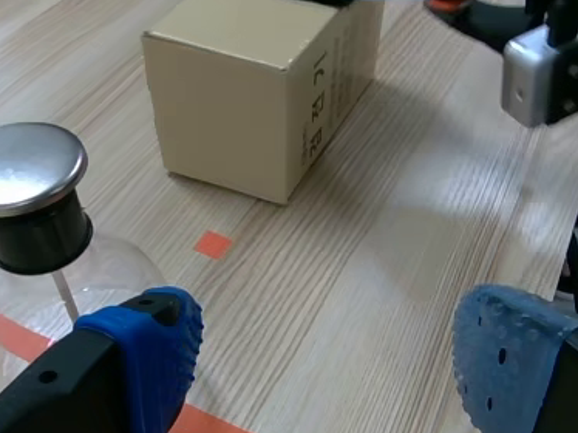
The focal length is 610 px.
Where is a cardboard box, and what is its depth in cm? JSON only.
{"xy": [255, 75], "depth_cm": 34.5}
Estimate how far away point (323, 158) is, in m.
0.444
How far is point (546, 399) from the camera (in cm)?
10.7
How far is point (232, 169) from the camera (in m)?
0.409
